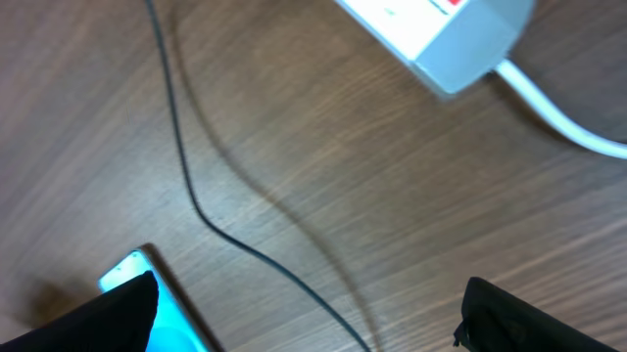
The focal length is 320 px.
- the phone at (179, 332) relative to gripper: 11.2 cm to the left; 16.2 cm down; 11.5 cm forward
- lateral gap from the jaws to the charger at (452, 37): 7.3 cm to the right
- Cam view up-or-down from the tool axis for the charger at (452, 37): up
